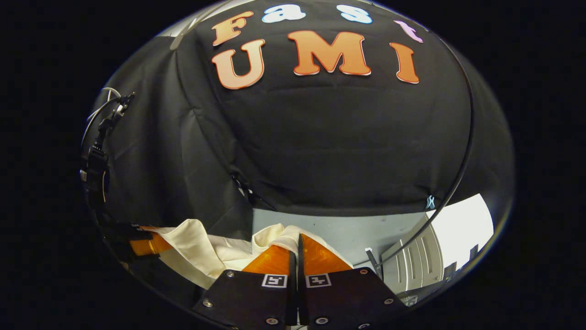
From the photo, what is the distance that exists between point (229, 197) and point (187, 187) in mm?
354

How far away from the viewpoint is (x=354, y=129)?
2.328 feet

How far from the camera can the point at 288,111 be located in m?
0.719

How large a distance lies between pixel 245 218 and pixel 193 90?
120.6cm

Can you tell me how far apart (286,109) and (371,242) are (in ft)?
3.823

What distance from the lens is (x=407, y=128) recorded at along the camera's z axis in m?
0.633

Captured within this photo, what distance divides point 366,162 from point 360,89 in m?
0.484

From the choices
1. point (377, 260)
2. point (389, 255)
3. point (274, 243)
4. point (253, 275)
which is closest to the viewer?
point (253, 275)

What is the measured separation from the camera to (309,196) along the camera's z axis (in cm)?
106.2

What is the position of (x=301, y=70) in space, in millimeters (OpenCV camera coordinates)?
(36, -543, 567)

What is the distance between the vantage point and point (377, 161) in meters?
0.794

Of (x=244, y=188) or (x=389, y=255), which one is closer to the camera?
(x=389, y=255)

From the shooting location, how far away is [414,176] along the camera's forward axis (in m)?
0.811

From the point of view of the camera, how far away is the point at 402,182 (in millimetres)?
860

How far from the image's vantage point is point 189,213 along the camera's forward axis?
690 millimetres

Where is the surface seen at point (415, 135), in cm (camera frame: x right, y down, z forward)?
(74.2, -22.7, 64.5)
